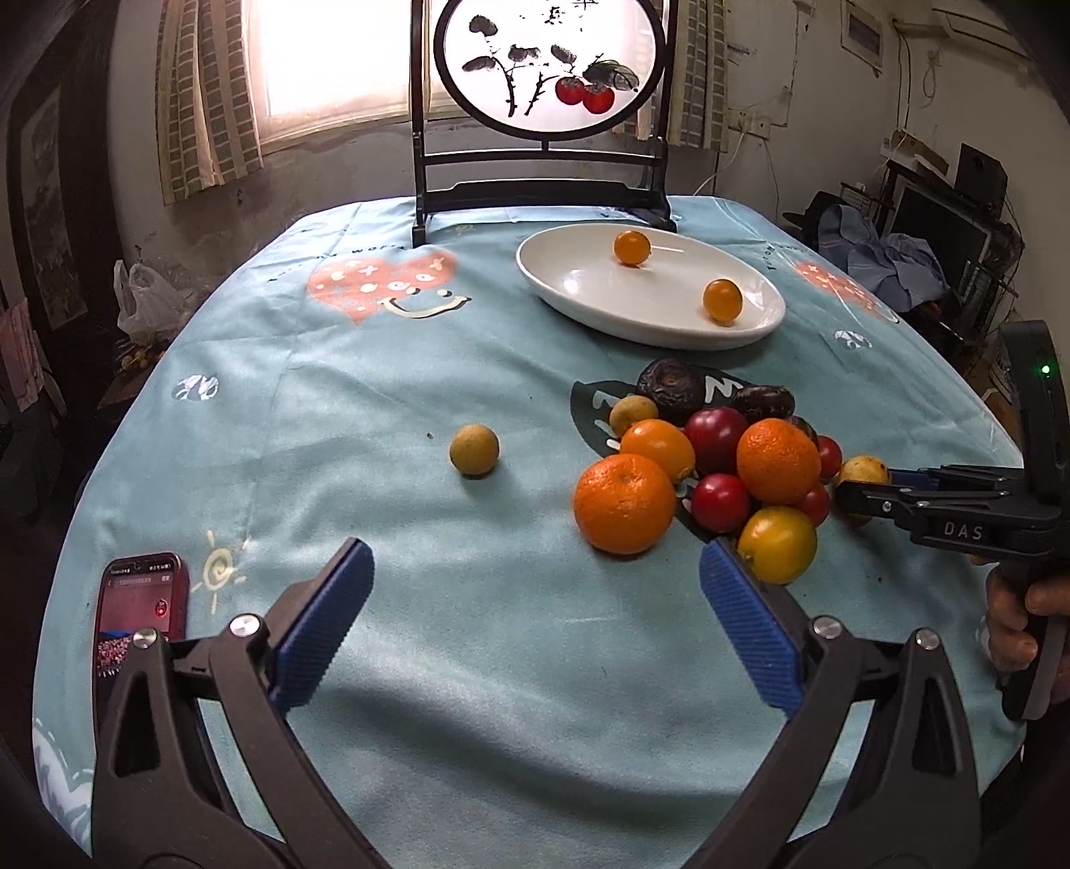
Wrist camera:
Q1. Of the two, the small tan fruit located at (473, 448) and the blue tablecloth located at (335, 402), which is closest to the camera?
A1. small tan fruit

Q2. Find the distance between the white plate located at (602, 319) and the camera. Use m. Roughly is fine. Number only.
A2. 0.28

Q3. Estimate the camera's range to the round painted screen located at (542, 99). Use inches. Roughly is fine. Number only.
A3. 17

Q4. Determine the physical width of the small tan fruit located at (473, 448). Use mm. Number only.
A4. 26

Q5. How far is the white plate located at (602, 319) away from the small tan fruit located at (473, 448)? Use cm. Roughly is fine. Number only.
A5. 13

